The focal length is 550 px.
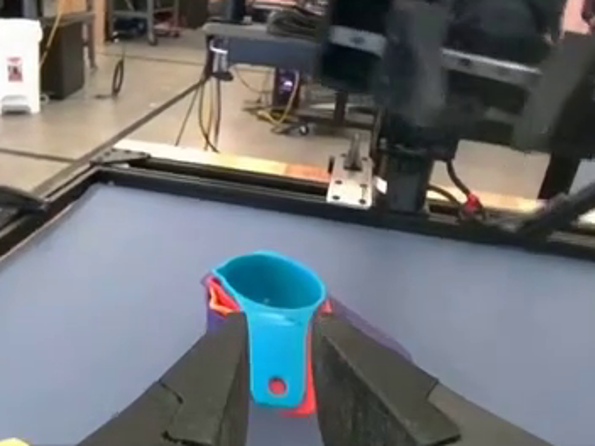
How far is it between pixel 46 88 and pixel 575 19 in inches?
172.03

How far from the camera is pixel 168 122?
3871 mm

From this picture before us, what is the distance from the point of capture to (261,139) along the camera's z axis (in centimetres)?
368.9

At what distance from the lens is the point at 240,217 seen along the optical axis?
615 mm

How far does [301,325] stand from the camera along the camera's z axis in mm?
311

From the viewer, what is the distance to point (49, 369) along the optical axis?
1.153 feet

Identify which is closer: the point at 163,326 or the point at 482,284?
the point at 163,326

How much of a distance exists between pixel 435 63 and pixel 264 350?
173 mm

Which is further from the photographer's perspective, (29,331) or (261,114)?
(261,114)

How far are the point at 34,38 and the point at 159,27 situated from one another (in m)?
2.493

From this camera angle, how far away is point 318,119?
13.201ft

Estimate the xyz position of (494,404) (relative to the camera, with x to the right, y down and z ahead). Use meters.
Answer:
(0.134, 0.125, 0.390)

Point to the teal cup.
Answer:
(271, 298)

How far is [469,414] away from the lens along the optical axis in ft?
0.221

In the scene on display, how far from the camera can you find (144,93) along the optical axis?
4569 millimetres

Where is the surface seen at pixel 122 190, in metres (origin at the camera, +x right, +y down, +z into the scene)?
(-0.211, -0.040, 0.642)

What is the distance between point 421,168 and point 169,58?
5.544 m
